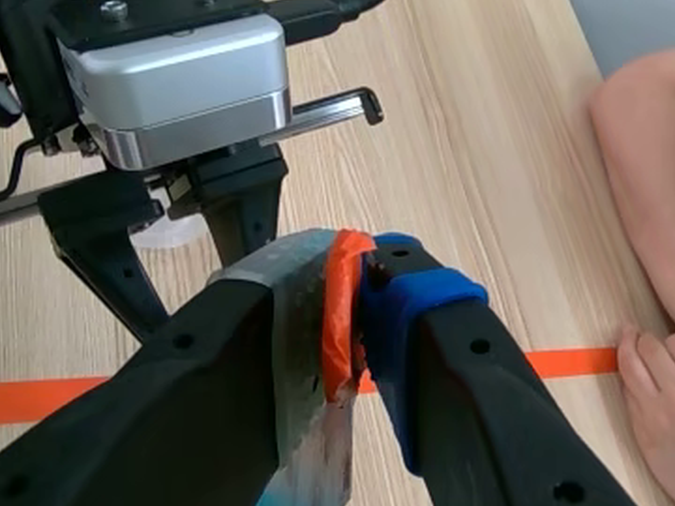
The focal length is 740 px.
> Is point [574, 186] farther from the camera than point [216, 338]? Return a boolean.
true
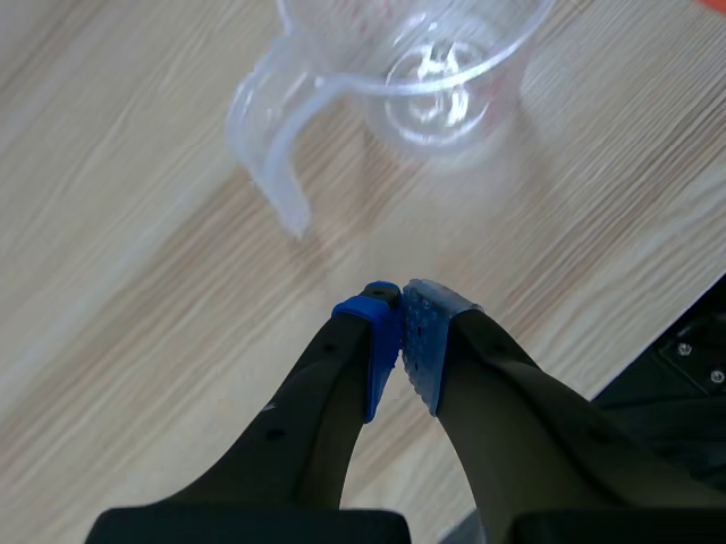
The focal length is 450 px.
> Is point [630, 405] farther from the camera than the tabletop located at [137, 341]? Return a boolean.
true
